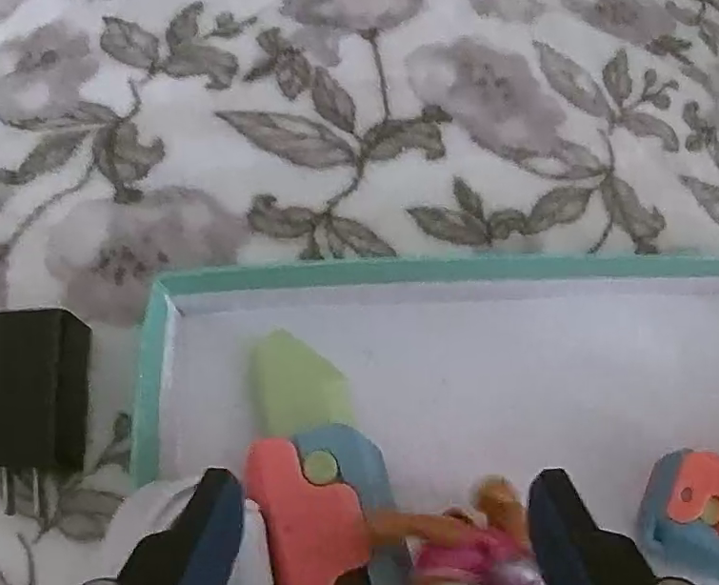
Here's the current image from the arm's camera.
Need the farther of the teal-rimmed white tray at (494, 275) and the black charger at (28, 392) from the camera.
The teal-rimmed white tray

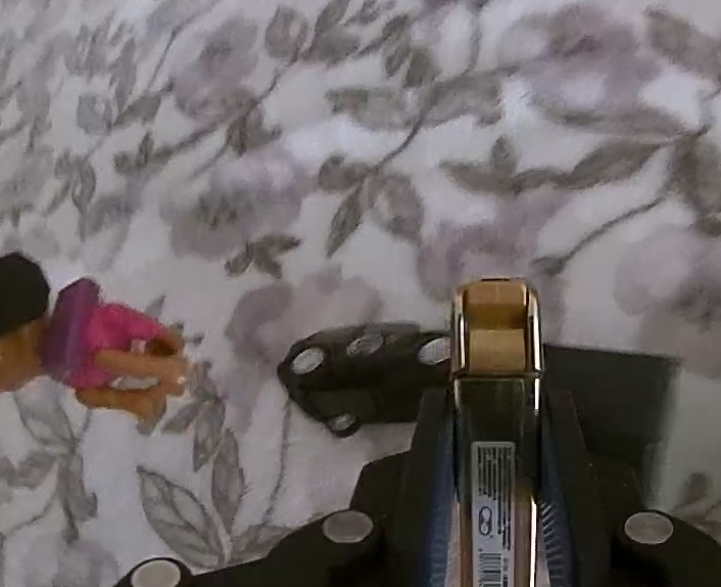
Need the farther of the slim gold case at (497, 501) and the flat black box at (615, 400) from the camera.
The flat black box

